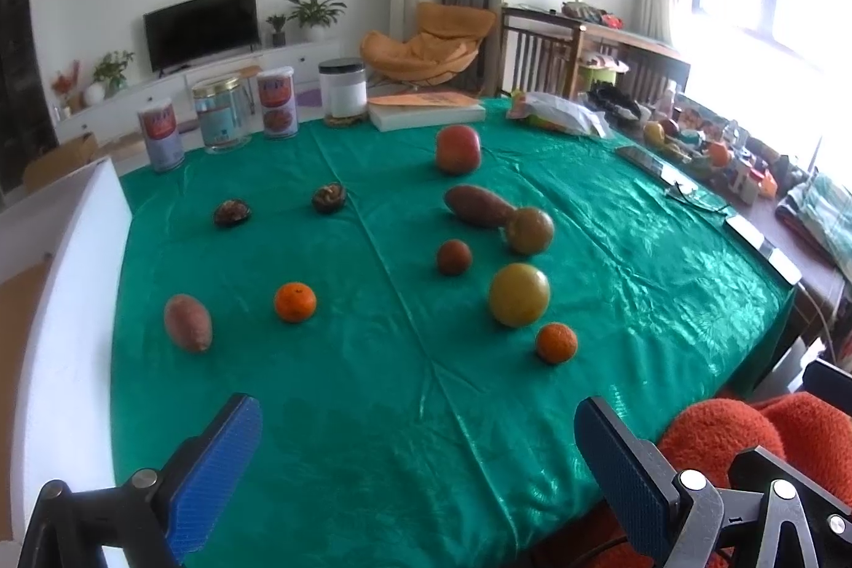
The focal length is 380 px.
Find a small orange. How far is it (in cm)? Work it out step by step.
Location: (295, 302)
Opposite edges: (273, 302), (316, 302)
Size in the image = 316 - 273 = 43 px
Physical size: about 3.5 cm
Depth = focal length * physical size / size in the image = 380 * 3.5 / 43 = 30.9 cm
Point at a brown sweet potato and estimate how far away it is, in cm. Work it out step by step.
Location: (476, 205)
Opposite edges: (472, 225), (484, 189)
Size in the image = sqrt((484 - 472)^2 + (225 - 189)^2) = 38 px
Physical size: about 4.1 cm
Depth = focal length * physical size / size in the image = 380 * 4.1 / 38 = 41.0 cm
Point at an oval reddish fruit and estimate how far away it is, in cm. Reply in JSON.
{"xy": [459, 147], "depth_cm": 45.0}
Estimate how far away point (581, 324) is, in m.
0.306
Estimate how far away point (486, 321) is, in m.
0.308
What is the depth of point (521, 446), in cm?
22.9
